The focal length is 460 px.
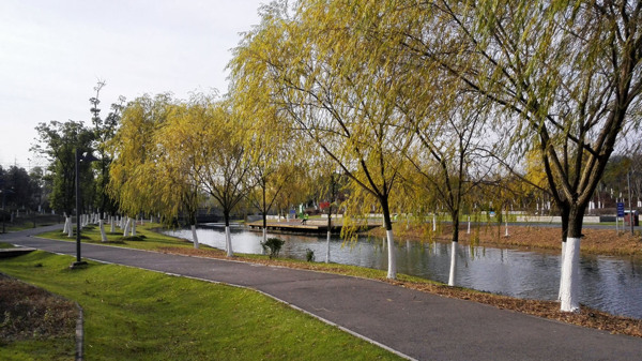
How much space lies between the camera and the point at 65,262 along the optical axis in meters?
18.0

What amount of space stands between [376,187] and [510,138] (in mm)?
5885

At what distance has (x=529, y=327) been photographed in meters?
7.58

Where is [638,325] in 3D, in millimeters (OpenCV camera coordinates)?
(5527, 2517, 7973)

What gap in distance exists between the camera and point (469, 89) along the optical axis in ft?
29.6

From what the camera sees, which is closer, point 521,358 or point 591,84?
point 521,358

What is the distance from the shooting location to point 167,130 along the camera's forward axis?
69.8ft

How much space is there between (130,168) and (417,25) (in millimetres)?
21131

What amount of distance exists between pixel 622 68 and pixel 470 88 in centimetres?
255

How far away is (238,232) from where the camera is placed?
2271 inches

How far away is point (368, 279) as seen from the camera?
12453 millimetres

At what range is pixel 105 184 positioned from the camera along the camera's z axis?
30156mm

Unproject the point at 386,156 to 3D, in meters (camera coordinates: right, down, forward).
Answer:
(1.80, -0.64, 12.52)

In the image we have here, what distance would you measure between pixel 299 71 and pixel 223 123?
8634mm

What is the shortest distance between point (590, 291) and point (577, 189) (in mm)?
9770

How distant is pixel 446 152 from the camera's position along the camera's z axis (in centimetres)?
1072

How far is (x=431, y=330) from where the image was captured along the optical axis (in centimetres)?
736

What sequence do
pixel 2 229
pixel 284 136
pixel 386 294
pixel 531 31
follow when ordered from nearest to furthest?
pixel 531 31, pixel 386 294, pixel 284 136, pixel 2 229

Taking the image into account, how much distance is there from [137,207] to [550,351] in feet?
79.8

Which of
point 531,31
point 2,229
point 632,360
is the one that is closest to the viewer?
point 632,360

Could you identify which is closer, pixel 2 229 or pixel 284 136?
pixel 284 136

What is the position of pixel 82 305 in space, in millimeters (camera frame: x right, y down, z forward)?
(-4845, 2548, 9312)
